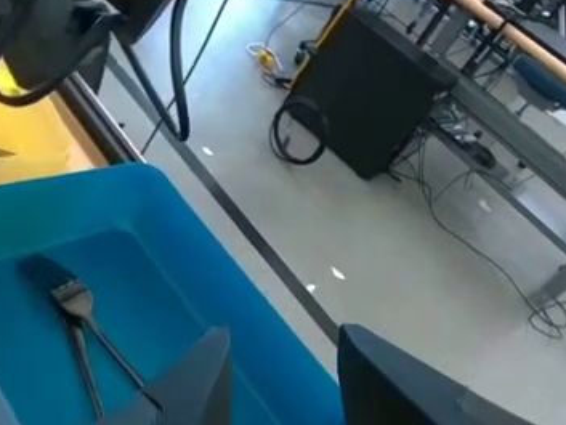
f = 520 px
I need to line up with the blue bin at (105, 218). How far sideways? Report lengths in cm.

12.3 cm to the left

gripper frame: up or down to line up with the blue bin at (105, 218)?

Down

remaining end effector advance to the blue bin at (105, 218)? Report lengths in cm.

Around 31.2 cm

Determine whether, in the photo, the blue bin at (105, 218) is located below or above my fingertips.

Above

